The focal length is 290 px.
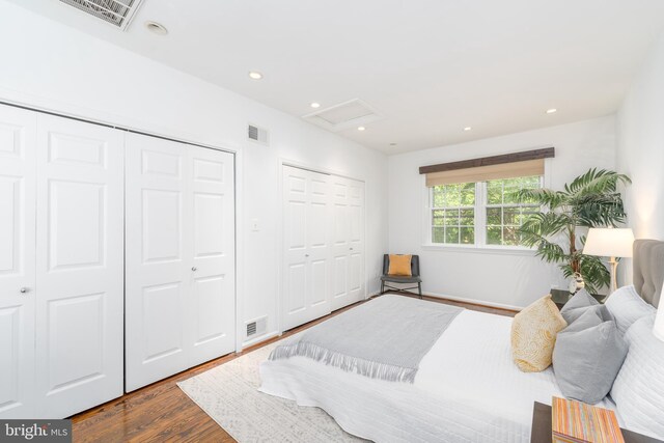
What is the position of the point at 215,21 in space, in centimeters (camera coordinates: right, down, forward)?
(-76, -131, 191)

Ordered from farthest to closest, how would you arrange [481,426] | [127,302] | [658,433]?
[127,302] > [481,426] > [658,433]

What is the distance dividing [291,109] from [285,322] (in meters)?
2.46

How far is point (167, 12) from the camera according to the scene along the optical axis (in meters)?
1.83

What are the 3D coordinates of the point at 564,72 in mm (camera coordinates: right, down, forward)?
(2007, -1287, 2510)

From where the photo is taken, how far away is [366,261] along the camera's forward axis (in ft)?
15.8

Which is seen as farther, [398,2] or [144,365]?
[144,365]

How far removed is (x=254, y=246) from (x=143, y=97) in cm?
161

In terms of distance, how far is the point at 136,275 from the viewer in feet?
7.38

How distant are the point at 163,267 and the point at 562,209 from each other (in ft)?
15.3

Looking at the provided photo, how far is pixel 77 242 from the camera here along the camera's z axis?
1.98 meters

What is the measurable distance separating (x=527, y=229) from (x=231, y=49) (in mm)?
3878

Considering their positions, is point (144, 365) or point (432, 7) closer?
point (432, 7)

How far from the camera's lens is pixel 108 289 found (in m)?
2.10

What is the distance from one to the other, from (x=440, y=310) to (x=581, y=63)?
235 cm

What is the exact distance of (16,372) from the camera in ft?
5.76

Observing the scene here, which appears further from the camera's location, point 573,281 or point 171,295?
point 573,281

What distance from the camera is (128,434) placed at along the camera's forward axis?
179 cm

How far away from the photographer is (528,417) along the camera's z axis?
1247mm

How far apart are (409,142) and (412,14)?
2836 mm

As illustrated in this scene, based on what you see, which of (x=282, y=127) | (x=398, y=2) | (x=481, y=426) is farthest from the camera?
(x=282, y=127)

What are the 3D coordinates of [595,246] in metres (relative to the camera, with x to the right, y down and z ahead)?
(2.27, 0.22, 2.52)

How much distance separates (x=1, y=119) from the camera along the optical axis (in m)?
1.73
